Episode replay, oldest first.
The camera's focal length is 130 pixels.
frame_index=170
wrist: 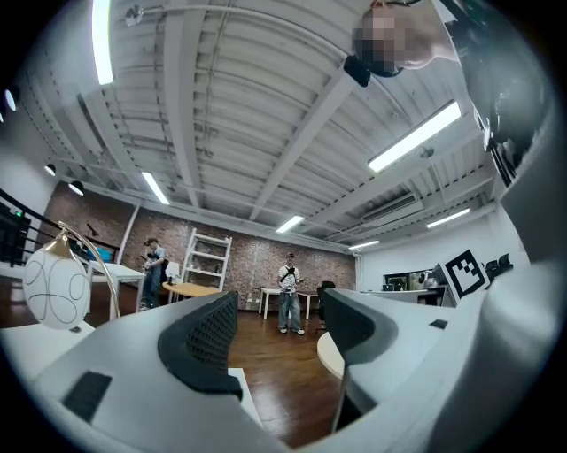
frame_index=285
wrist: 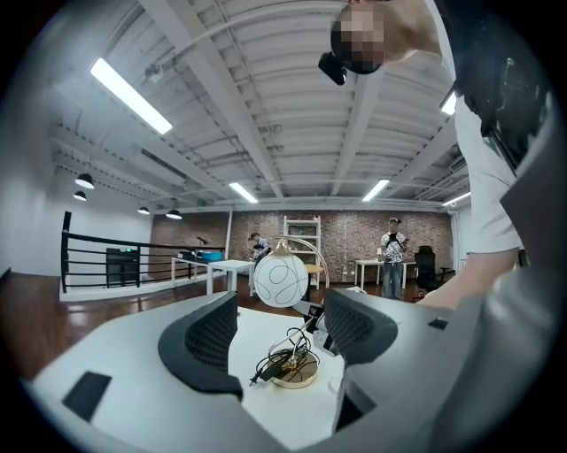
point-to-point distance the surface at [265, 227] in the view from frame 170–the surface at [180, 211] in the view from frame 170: 2.78 meters.
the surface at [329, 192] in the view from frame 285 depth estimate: 4.21 meters.
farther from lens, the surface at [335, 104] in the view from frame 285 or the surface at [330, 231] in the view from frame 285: The surface at [330, 231] in the view from frame 285.
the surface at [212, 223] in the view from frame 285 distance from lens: 5.12 meters.
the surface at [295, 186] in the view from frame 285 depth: 4.12 meters.
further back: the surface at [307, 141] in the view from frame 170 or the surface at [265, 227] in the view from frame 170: The surface at [265, 227] in the view from frame 170.
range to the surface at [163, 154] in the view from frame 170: 2.03 meters.
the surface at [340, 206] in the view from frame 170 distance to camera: 3.05 meters.
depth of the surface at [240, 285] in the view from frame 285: 3.42 meters.
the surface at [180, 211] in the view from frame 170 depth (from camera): 3.61 meters.
